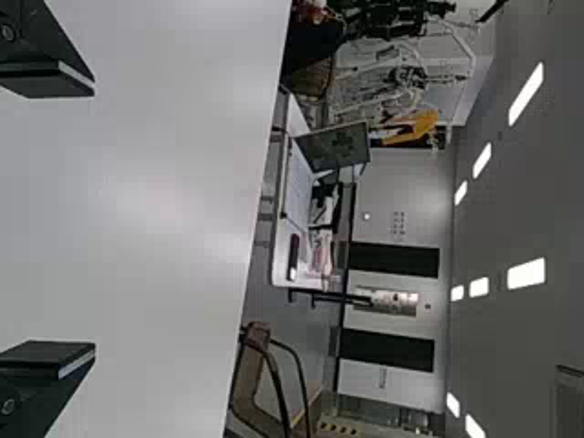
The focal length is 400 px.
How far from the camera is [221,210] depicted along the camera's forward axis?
513mm

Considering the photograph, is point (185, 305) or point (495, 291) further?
point (495, 291)

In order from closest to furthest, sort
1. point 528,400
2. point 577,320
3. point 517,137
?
point 577,320, point 528,400, point 517,137

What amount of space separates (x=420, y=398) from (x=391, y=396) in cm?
65.7

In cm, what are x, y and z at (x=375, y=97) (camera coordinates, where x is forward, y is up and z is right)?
(484.9, 147.9, 100.4)

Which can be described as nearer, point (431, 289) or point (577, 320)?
point (577, 320)

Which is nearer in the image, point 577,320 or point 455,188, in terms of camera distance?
point 577,320

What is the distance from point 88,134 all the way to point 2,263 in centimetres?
10.8

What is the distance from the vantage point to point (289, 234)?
50.41 inches

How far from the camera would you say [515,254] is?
214.28 inches

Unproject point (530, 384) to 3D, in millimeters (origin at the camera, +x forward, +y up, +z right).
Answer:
(4545, -1862, 2677)

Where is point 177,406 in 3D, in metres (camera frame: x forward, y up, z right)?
(0.434, -0.208, -0.127)

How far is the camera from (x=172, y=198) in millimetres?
399

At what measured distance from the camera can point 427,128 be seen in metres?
6.279

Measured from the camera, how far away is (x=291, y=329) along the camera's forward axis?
17.111 ft

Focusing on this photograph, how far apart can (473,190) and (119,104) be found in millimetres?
8671

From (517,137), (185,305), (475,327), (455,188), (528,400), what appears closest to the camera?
(185,305)

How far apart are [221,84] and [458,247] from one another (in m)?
9.538

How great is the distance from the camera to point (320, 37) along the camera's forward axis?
1388 mm

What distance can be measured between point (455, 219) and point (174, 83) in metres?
10.052

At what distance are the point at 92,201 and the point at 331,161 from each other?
120.7 centimetres

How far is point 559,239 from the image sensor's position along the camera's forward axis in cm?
414.3

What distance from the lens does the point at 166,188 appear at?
0.388 m
